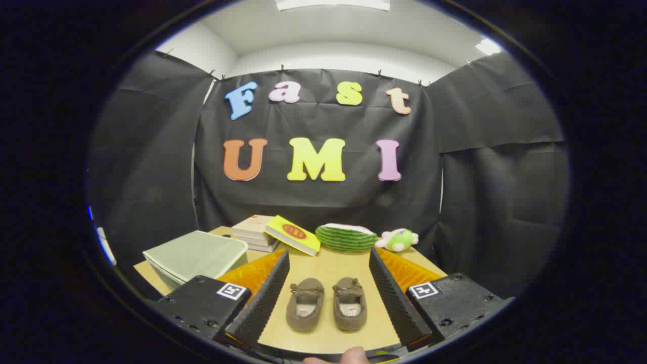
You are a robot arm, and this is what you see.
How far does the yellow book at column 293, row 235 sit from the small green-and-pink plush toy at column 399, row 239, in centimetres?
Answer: Just about 47.1 centimetres.
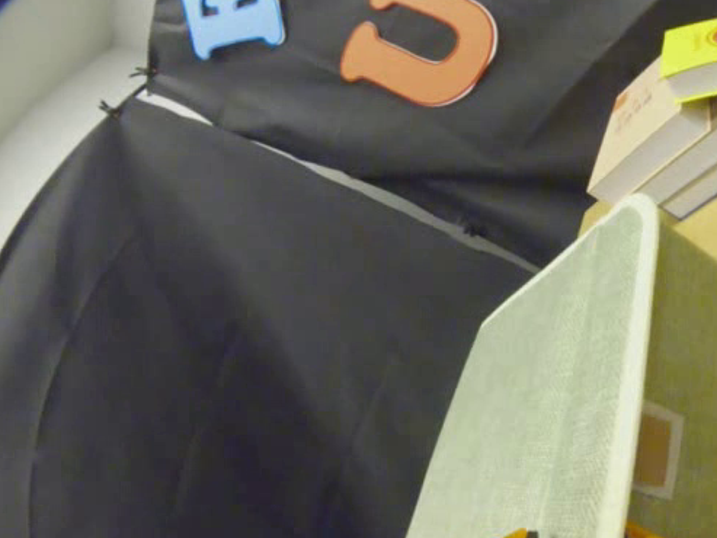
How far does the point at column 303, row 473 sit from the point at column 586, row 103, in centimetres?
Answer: Just about 96.5 centimetres.
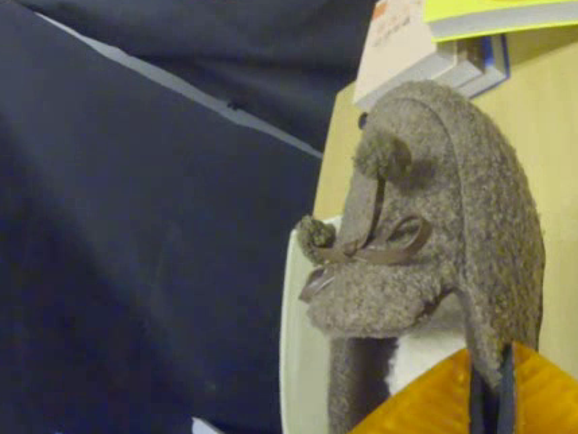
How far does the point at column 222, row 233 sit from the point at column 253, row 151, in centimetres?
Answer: Just about 25.5 centimetres.
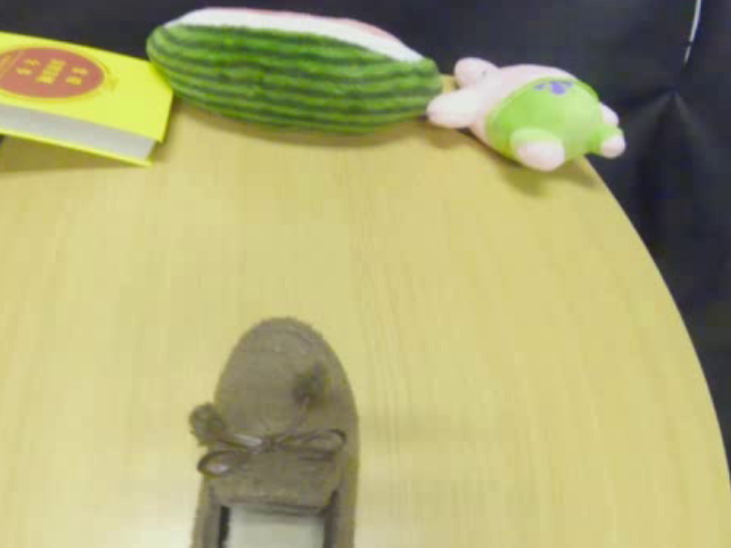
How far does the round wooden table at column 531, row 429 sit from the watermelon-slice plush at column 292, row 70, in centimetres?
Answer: Just about 39.4 centimetres.
